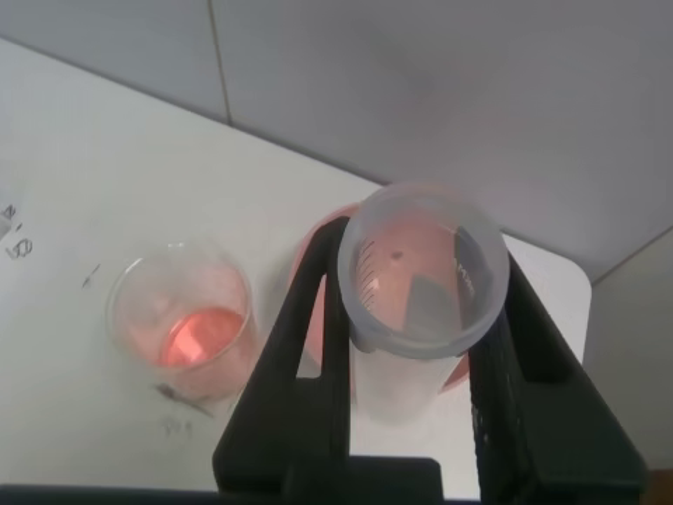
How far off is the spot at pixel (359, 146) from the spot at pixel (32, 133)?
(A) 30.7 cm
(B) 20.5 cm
(A)

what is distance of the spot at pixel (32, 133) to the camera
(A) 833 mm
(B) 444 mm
(B)

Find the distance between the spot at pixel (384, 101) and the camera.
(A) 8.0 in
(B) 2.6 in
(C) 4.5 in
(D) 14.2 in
(D)

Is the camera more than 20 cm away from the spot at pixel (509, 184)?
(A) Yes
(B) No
(A)

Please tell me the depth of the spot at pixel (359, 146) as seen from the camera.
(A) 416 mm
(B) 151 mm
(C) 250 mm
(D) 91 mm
(A)

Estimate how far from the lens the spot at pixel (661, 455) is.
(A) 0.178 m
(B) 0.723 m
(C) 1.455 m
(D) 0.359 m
(B)

